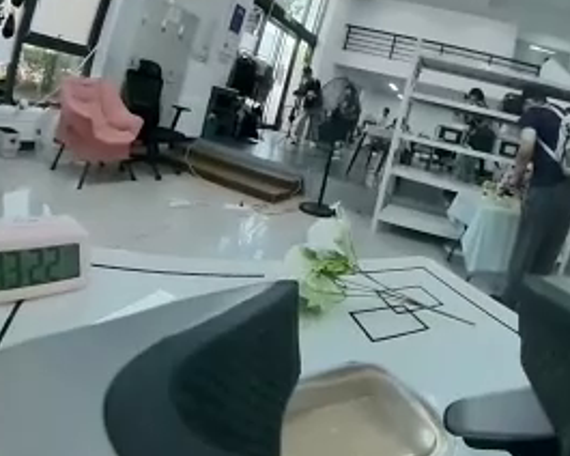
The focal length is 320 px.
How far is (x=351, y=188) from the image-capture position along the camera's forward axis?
12.031 ft

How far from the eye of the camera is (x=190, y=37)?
145.42 inches

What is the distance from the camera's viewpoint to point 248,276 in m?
0.523

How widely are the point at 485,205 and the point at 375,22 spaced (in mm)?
3329

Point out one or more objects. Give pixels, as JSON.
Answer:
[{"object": "container", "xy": [355, 446]}]

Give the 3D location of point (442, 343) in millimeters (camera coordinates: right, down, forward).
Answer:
(195, 165, 408)

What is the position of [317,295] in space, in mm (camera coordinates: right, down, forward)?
(40, 90, 450)

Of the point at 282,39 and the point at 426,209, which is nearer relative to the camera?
the point at 426,209

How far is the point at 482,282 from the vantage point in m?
2.074

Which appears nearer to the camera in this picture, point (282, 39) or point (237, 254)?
point (237, 254)

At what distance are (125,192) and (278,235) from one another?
134.0cm

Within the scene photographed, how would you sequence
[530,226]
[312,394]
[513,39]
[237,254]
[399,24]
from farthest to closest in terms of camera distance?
[399,24] → [513,39] → [237,254] → [530,226] → [312,394]

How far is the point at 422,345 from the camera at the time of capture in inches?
15.97

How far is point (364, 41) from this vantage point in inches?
154.48

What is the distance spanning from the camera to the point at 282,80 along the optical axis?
4571 millimetres

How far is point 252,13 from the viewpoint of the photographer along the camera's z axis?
4.426 meters

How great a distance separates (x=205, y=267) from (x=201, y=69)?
4299 mm

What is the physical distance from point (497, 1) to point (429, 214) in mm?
2504
